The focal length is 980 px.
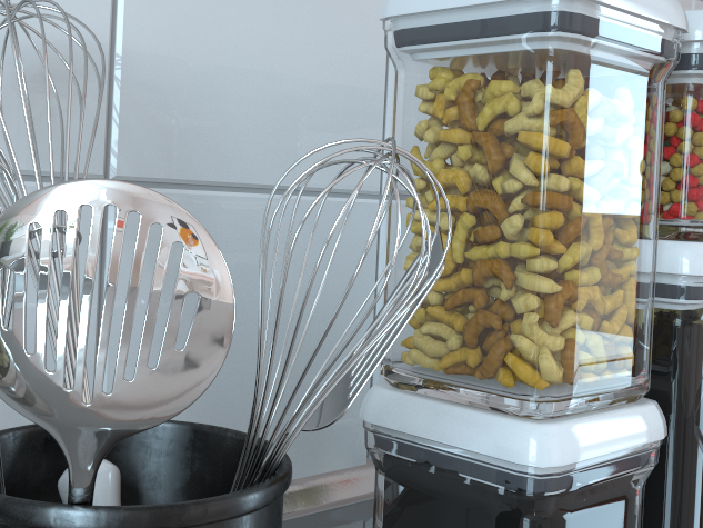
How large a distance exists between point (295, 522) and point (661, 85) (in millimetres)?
294

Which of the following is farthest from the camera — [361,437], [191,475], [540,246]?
[361,437]

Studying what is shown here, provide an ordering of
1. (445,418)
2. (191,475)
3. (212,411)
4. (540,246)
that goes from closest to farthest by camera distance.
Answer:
(191,475)
(540,246)
(445,418)
(212,411)

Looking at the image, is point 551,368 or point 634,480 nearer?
point 551,368

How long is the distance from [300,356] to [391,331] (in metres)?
0.29

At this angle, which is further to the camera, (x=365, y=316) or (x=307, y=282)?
(x=307, y=282)

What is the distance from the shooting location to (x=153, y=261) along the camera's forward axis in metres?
0.48

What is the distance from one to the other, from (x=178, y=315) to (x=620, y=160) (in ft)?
0.72

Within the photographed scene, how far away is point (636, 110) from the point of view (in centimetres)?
38

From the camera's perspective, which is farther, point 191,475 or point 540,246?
point 540,246

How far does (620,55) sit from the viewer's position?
36cm

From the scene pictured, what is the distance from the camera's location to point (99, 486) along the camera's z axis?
0.29 metres

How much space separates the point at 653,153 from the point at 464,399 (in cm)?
12

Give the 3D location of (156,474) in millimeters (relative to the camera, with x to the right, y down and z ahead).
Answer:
(-64, 68, 323)

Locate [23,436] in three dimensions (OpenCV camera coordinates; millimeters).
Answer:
(-101, 53, 302)

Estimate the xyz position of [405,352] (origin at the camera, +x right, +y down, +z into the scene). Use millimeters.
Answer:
(21, 35, 393)

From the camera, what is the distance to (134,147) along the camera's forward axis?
463 mm

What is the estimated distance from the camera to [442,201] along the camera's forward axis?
379mm

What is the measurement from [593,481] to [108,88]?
272 millimetres

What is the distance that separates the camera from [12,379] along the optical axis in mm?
211

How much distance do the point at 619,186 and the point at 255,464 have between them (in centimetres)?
17

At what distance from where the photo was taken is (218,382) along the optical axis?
0.51 meters

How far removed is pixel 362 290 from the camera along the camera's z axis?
582 mm
